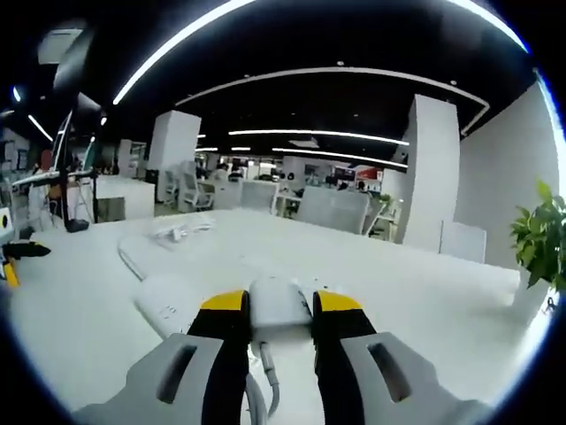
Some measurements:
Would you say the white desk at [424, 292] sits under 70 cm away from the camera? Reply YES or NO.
YES
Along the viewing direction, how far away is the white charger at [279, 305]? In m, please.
The white charger at [279, 305] sits about 0.094 m away.
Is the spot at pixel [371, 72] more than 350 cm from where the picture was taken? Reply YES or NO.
NO
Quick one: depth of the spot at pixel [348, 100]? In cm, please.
I'd say 266.8 cm.
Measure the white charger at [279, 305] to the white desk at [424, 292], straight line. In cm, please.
45.5 cm
